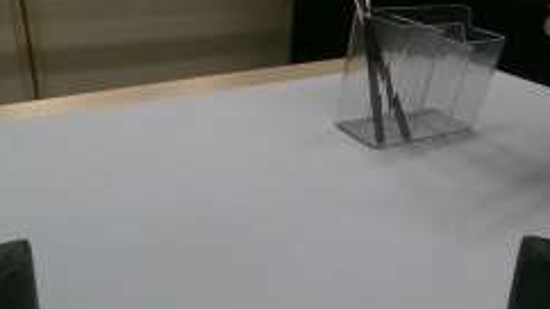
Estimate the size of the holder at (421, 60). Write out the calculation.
True size ≈ 12.4 cm
Edge pixels: (408, 141), (433, 7)
Apparent size = sqrt((433 - 408)^2 + (141 - 7)^2) = 136 px
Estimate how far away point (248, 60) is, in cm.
182.5
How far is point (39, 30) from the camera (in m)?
1.41
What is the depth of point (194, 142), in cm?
40.9
